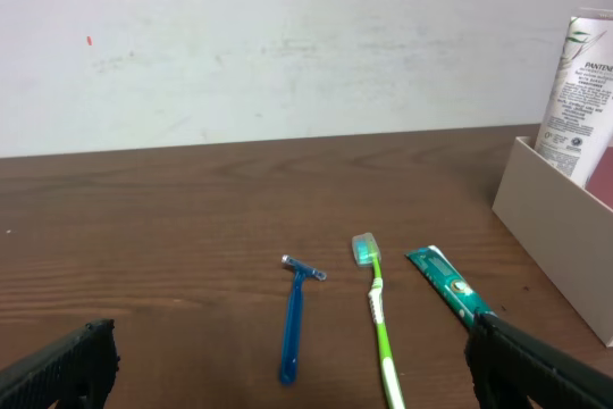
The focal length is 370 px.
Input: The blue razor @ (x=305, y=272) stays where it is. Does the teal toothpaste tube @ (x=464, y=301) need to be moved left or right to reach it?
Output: Left.
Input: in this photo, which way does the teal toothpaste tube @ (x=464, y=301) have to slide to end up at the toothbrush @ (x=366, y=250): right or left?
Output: Left.
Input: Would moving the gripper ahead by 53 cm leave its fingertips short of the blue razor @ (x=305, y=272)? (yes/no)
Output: No.
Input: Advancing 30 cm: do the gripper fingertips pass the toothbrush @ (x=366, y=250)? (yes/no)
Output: Yes.
